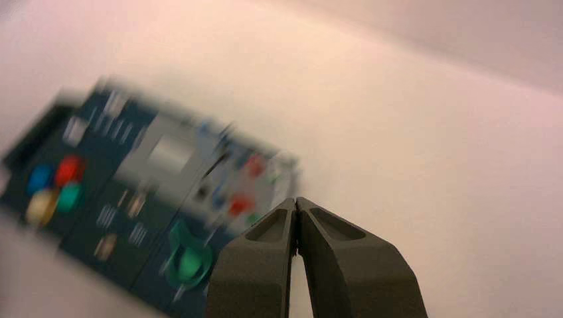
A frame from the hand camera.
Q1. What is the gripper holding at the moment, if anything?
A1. Nothing

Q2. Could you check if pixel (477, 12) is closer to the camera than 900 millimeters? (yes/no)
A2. yes

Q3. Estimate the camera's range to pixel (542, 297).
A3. The depth is 357 millimeters.

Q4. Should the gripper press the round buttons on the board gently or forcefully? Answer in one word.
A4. Gently

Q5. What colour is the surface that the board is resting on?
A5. Whitish, with a pinkish tint

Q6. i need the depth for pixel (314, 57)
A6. It's roughly 522 millimeters from the lens.

